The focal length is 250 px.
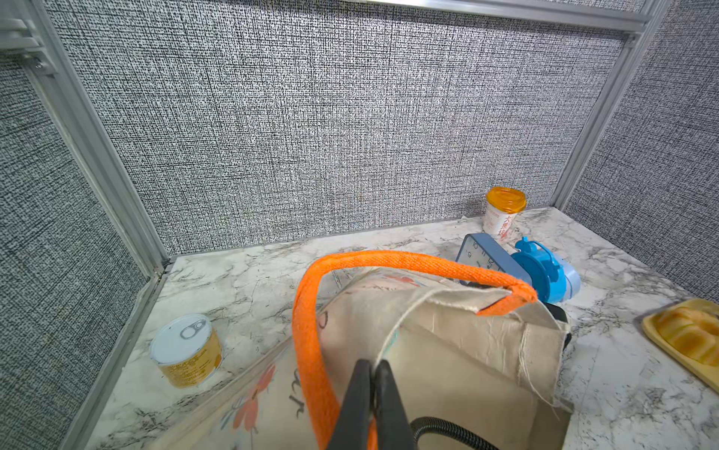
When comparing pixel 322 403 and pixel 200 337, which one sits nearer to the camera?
pixel 322 403

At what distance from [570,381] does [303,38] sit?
27.47 inches

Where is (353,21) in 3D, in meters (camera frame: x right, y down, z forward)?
(-0.026, -0.362, 0.467)

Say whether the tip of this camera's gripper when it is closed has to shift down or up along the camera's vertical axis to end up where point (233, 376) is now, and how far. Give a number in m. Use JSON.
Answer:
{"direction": "down", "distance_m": 0.152}

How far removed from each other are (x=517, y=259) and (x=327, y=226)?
442mm

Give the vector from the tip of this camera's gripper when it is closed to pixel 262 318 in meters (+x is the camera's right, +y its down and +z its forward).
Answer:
(-0.188, 0.098, 0.354)

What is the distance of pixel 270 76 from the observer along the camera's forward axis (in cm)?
47.4

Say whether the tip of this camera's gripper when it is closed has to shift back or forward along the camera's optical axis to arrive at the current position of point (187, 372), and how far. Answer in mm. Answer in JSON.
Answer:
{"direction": "forward", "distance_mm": 246}

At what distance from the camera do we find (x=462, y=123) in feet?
2.10

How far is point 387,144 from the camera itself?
611 millimetres

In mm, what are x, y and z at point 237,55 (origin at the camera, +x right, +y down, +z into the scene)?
(-231, -289, 444)

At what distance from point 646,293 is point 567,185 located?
38.9 centimetres

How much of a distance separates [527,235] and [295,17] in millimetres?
711

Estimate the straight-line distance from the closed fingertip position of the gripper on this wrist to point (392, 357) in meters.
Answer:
0.09

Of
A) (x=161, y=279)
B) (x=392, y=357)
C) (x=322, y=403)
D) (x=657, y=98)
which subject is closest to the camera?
(x=322, y=403)

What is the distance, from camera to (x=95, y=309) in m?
0.42

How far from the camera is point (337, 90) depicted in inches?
20.49

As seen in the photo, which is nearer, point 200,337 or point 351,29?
point 200,337

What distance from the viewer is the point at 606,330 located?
460 millimetres

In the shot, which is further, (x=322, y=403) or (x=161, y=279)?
(x=161, y=279)

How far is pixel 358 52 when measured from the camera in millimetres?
495

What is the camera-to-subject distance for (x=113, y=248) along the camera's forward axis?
47.6 cm

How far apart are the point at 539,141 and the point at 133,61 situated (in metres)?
0.94

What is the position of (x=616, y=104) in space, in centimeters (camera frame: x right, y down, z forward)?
(67.9, -32.2, 68.4)

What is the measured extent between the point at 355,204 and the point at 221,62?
0.38m

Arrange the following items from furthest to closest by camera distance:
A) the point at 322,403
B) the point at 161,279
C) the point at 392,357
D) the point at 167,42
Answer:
the point at 161,279
the point at 167,42
the point at 392,357
the point at 322,403

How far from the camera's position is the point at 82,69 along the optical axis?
1.308 ft
